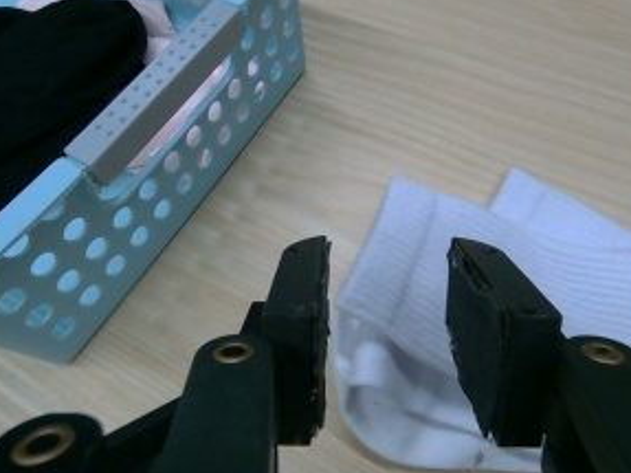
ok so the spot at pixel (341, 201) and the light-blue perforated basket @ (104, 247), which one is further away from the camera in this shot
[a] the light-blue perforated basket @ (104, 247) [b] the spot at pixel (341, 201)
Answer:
[b] the spot at pixel (341, 201)
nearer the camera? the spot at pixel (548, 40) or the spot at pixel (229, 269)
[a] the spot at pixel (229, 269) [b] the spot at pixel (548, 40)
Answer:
[a] the spot at pixel (229, 269)
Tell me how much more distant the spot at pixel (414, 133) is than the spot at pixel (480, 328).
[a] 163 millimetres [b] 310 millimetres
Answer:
[a] 163 millimetres
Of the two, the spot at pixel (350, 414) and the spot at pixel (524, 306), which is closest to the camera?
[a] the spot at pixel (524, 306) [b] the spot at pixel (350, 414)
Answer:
[a] the spot at pixel (524, 306)
